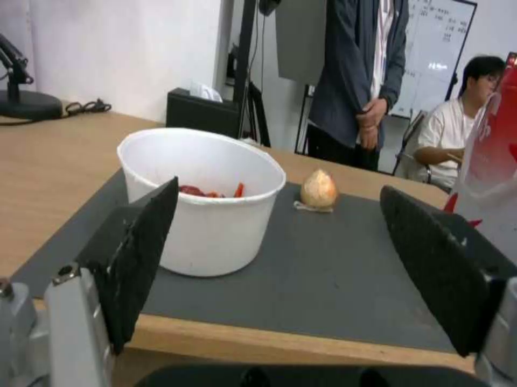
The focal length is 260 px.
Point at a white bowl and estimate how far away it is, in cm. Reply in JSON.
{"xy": [216, 234], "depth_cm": 29.9}
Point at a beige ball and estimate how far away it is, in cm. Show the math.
Pixel: (318, 194)
Endpoints: (307, 204), (332, 179)
Apparent span = sqrt((332 - 307)^2 + (204 - 179)^2) = 35 px
Actual span: about 7.1 cm
Depth = focal length * actual span / apparent span = 260 * 7.1 / 35 = 52.7 cm
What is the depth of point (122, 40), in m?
0.781
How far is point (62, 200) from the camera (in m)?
0.397
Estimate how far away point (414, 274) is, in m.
0.103
